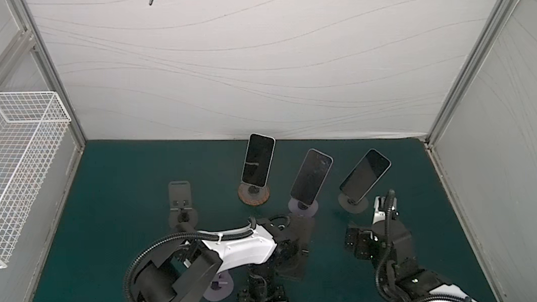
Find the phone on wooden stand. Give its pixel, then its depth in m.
(262, 147), 1.021 m
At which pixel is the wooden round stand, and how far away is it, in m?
(252, 196), 1.101 m
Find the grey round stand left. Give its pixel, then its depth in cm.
(182, 218), 105.8 cm
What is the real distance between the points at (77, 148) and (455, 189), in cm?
125.1
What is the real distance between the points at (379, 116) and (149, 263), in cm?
93.0
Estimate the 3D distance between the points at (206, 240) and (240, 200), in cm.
52.8
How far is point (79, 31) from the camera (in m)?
0.98
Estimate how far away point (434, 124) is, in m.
1.24
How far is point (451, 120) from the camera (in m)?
1.19
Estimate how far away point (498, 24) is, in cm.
94.6
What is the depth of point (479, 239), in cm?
105.7
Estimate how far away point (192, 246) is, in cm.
57.2
